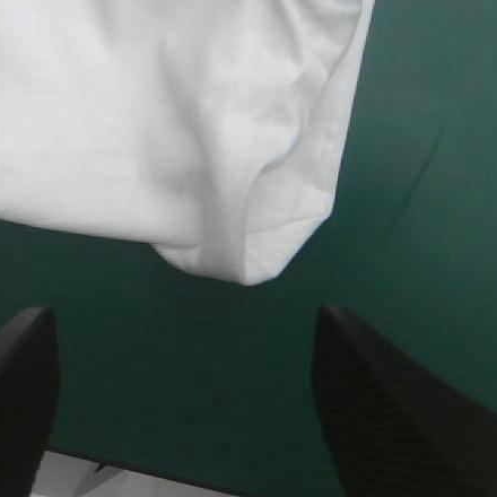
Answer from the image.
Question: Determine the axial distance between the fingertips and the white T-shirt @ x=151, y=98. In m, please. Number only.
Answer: 0.088

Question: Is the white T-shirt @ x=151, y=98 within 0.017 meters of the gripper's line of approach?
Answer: No.

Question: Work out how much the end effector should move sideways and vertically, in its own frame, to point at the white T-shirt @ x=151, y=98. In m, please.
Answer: 0.010 left; 0.038 up

